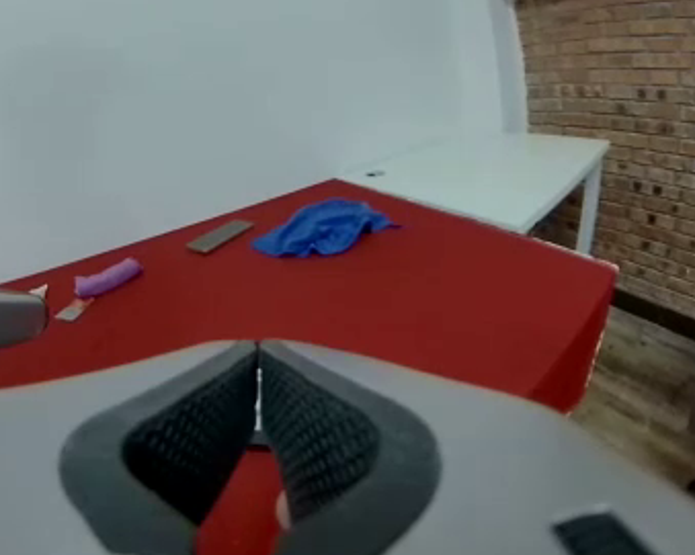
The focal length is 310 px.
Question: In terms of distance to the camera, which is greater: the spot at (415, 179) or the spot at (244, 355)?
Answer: spot at (415, 179)

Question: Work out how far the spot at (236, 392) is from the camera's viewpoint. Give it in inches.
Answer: 4

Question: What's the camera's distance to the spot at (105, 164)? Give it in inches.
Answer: 24

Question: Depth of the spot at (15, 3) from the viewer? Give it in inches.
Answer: 11

